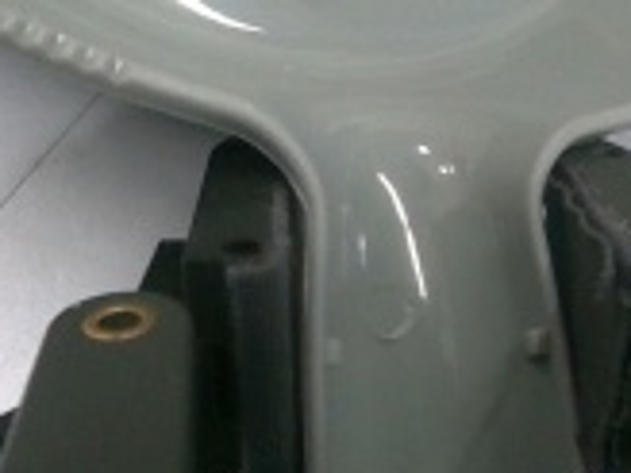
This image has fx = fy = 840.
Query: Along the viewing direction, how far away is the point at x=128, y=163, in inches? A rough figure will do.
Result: 4 inches
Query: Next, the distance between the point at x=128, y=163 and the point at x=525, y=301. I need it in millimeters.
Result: 53 millimeters
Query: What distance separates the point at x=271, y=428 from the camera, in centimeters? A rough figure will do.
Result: 8 centimeters
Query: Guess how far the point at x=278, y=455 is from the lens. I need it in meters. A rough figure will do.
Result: 0.08 meters
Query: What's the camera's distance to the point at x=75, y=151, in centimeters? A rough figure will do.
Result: 11 centimeters
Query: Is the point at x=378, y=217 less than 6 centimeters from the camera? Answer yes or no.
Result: no
